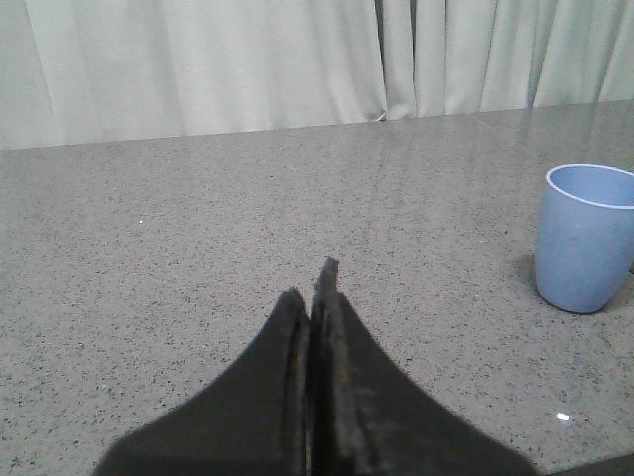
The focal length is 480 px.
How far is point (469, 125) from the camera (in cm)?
82.4
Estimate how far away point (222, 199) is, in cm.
59.3
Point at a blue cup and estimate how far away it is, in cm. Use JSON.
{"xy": [586, 238], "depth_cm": 35.7}
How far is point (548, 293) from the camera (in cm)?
40.7
